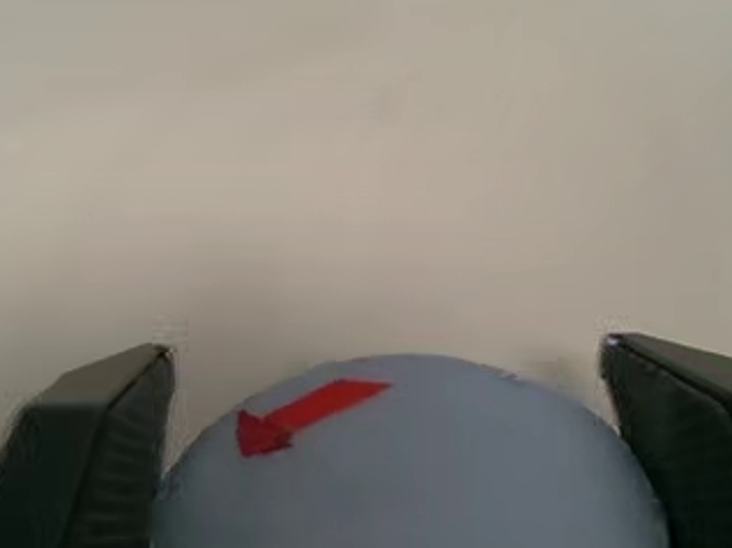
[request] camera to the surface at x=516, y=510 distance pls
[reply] 7.9 centimeters.
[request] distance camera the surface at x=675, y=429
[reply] 8.5 centimeters.
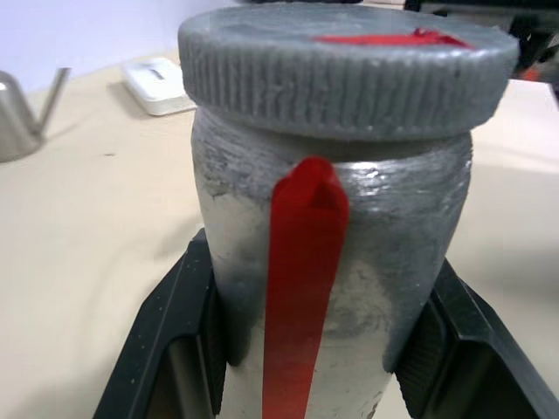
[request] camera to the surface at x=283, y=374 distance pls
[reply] 6.4 centimeters.
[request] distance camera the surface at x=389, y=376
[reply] 7.4 centimeters.
